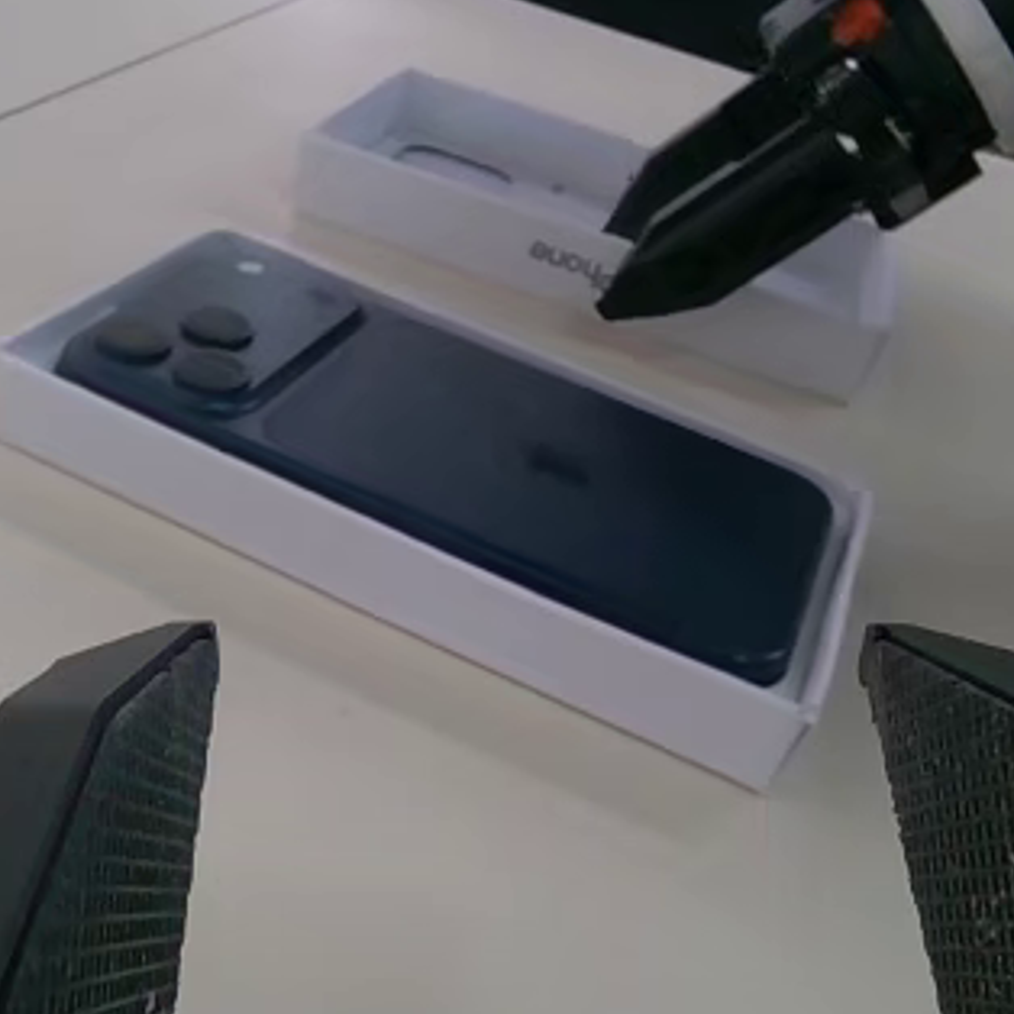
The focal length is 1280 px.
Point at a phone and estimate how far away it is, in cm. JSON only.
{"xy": [208, 347], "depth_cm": 26.2}
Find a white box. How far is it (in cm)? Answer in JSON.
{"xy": [385, 172], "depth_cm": 37.8}
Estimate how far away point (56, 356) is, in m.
0.266
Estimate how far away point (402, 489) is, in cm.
24.0
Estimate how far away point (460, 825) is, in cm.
20.7
